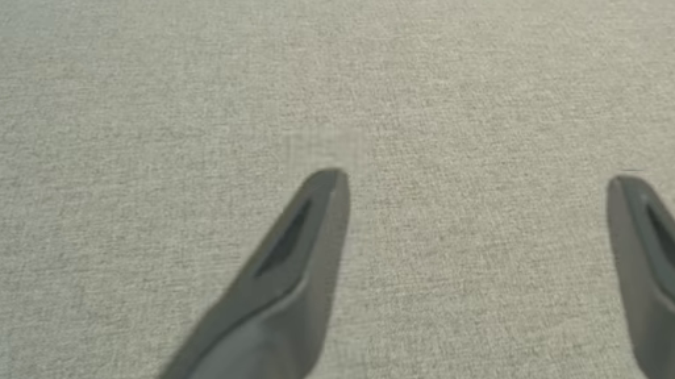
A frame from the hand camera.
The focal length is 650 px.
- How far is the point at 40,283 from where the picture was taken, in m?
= 0.228
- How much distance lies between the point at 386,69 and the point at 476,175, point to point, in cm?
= 8.1
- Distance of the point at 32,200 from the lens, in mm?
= 253
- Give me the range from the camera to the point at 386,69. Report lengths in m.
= 0.308
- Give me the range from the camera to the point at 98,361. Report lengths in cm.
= 20.8
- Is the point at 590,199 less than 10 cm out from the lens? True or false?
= False.
